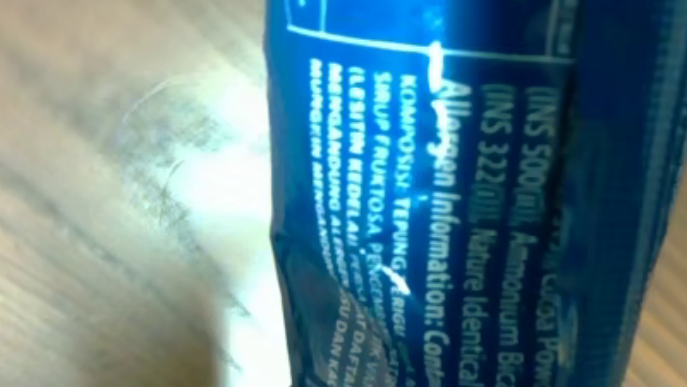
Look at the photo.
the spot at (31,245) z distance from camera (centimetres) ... 20
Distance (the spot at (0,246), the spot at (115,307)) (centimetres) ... 4
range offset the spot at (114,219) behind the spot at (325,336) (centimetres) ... 13
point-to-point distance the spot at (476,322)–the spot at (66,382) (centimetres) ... 21
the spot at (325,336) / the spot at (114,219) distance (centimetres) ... 15
